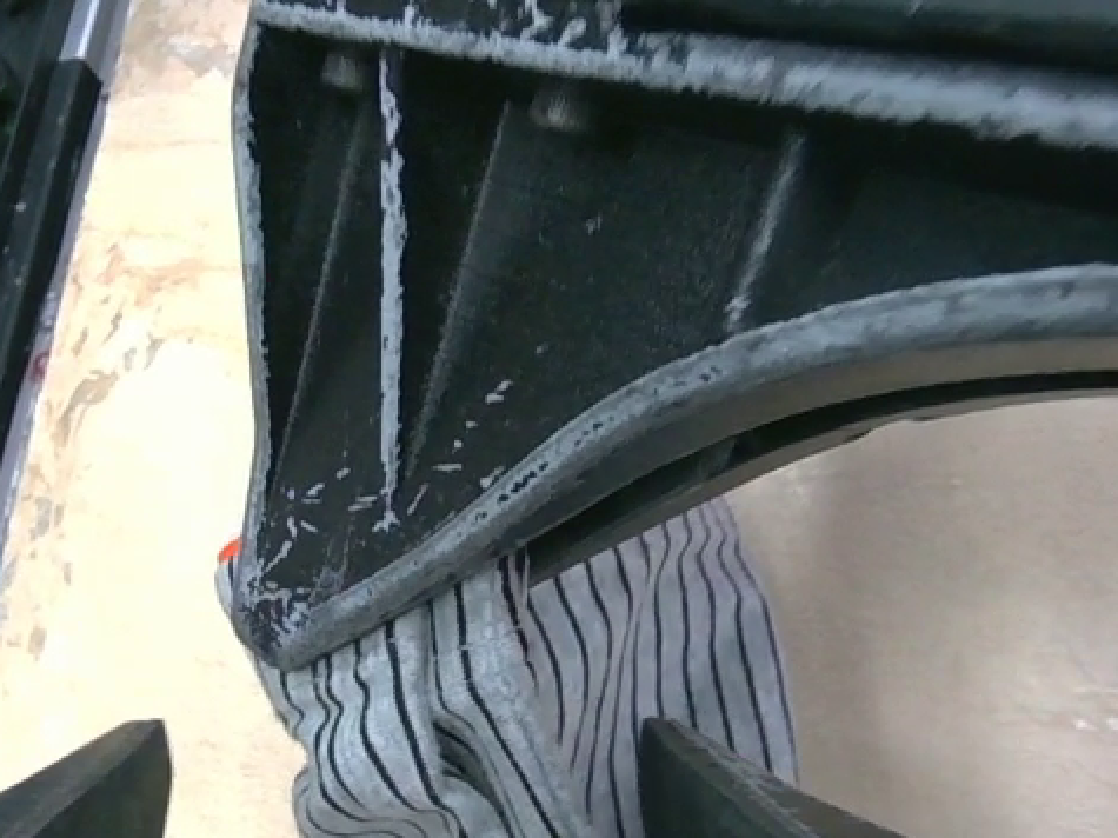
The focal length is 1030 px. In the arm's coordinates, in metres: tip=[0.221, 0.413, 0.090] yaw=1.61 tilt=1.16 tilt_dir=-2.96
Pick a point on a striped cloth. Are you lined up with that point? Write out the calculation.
Striped cloth: at (462, 723)
Where the gripper would land if lowered vertically: (399, 735)
Gap right in the picture ≈ 0.015 m
Gap up in the picture ≈ -0.003 m
Picture right, in the arm's axes = (cos(yaw), sin(yaw)) = (cos(1.61), sin(1.61)) = (-0.039, 0.999)
Picture up, in the arm's axes = (-sin(yaw), cos(yaw)) = (-0.999, -0.039)
Move = gap right × picture right + gap up × picture up = 0.015 × (-0.039, 0.999) + (-0.003) × (-0.999, -0.039) = (0.002, 0.015) m
Target = tip + move = (0.221, 0.413) + (0.002, 0.015) = (0.223, 0.428) m
Distance to move = √(0.002² + 0.015²) = 0.015 m
Lined up (within 0.02 m)? 0.015 < 0.02, so yes
